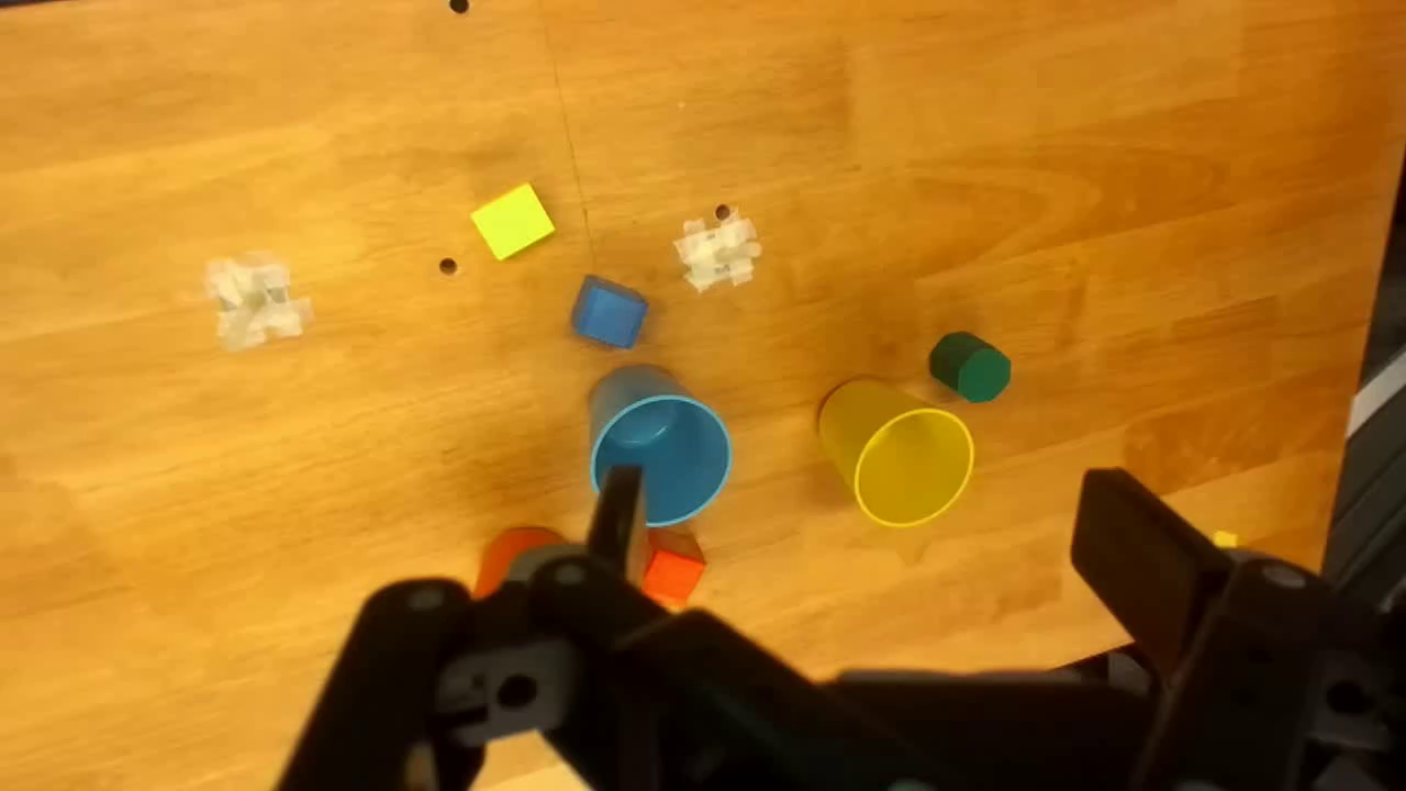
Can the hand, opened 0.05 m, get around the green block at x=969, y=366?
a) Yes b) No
a
